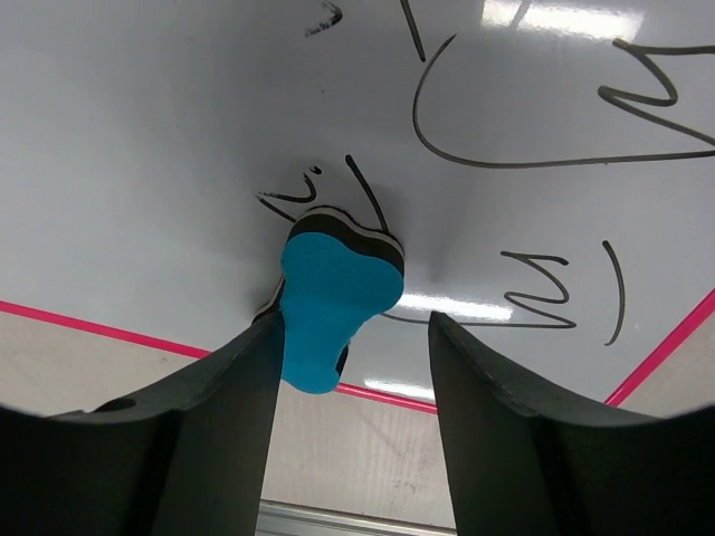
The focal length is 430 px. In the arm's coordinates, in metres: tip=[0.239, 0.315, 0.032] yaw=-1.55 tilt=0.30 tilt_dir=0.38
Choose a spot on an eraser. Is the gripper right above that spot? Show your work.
Eraser: pixel (330, 302)
Where the gripper would land: (356, 323)
Gap right in the picture ≈ -0.008 m
Gap up in the picture ≈ 0.012 m
Picture right, in the arm's axes = (cos(yaw), sin(yaw)) = (cos(-1.55), sin(-1.55)) = (0.021, -1.000)
Picture up, in the arm's axes = (-sin(yaw), cos(yaw)) = (1.000, 0.021)
Move = gap right × picture right + gap up × picture up = -0.008 × (0.021, -1.000) + 0.012 × (1.000, 0.021) = (0.012, 0.008) m
Goal = tip + move = (0.239, 0.315) + (0.012, 0.008) = (0.251, 0.323) m
Length of the move = √(0.012² + 0.008²) = 0.014 m
Lined up (within 0.02 m)? 0.014 < 0.02, so yes
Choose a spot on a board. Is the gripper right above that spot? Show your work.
Board: pixel (168, 168)
Where the gripper would land: (356, 323)
Gap right in the picture ≈ -0.064 m
Gap up in the picture ≈ 0.048 m
Picture right, in the arm's axes = (cos(yaw), sin(yaw)) = (cos(-1.55), sin(-1.55)) = (0.021, -1.000)
Picture up, in the arm's axes = (-sin(yaw), cos(yaw)) = (1.000, 0.021)
Move = gap right × picture right + gap up × picture up = -0.064 × (0.021, -1.000) + 0.048 × (1.000, 0.021) = (0.047, 0.065) m
Goal = tip + move = (0.239, 0.315) + (0.047, 0.065) = (0.286, 0.380) m
Length of the move = √(0.047² + 0.065²) = 0.080 m
Lined up (within 0.02 m)? 0.080 ≥ 0.02, so no
